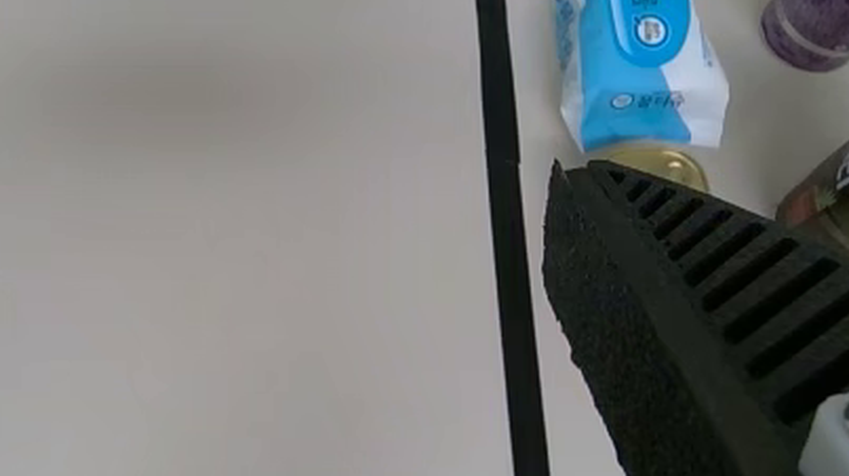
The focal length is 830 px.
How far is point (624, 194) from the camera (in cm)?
10.1
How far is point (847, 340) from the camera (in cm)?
7.4
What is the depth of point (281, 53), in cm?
50.1
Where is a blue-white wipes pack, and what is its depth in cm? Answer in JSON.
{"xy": [645, 81], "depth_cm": 44.5}
